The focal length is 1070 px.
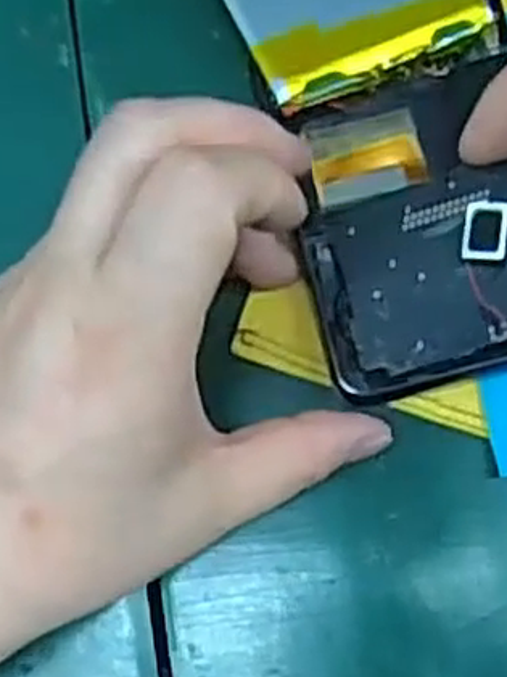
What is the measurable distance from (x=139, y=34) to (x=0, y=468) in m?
0.145

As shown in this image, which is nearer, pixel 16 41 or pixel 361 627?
pixel 361 627

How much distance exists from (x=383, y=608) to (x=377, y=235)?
102mm

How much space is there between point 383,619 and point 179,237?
0.125 m

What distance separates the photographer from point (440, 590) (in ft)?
0.936

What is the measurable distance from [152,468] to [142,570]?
1.13 inches

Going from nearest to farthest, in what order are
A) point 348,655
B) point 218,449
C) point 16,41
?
point 218,449
point 348,655
point 16,41

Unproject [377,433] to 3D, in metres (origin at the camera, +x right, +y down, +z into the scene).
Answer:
(0.033, 0.025, 0.278)

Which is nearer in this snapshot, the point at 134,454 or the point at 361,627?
the point at 134,454

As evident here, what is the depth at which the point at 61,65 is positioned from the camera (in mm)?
321

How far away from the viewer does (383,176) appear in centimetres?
30.4

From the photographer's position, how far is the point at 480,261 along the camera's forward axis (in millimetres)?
276

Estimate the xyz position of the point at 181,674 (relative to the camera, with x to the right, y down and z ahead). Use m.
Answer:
(-0.020, 0.092, 0.285)

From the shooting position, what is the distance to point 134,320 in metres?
0.227

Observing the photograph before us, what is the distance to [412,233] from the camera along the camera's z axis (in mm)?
286

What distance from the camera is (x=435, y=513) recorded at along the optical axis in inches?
11.38

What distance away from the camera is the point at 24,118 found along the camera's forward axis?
12.52 inches

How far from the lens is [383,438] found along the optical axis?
0.911 ft

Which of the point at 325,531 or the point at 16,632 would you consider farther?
the point at 325,531

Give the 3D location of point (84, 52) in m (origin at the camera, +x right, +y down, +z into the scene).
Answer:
(-0.047, -0.080, 0.322)

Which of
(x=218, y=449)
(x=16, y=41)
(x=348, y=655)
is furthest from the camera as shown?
(x=16, y=41)

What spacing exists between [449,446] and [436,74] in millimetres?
105
